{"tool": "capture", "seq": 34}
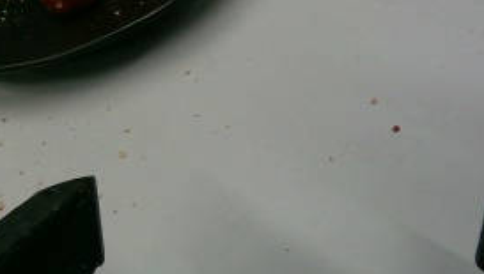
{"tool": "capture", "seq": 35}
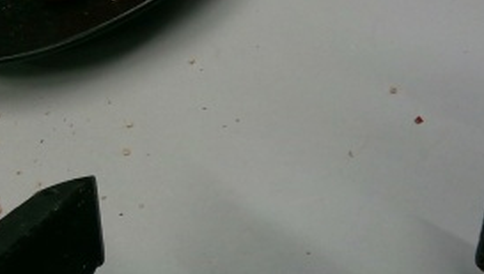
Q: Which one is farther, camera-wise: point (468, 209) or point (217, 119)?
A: Point (217, 119)
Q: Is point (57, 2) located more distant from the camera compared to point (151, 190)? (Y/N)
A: Y
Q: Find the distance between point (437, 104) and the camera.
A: 13.2 cm
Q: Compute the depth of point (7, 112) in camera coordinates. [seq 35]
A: 18.0 cm
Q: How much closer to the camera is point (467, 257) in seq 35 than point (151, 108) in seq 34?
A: 7.2 cm
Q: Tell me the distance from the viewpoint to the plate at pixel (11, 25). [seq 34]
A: 22.3 cm
